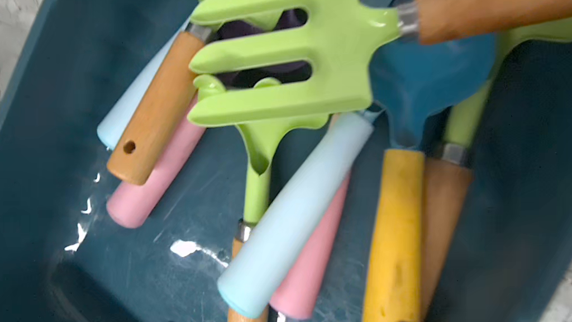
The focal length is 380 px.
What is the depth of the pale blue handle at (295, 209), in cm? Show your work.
Actual span ~ 2.2 cm
Edges: (275, 197), (317, 224)
Apparent span = sqrt((317 - 275)**2 + (224 - 197)**2) = 50 px
Distance from the camera = focal length * actual span / apparent span = 380 * 2.2 / 50 = 16.7 cm
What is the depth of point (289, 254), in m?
0.166
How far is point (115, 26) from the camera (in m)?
0.219
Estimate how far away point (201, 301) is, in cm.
23.3
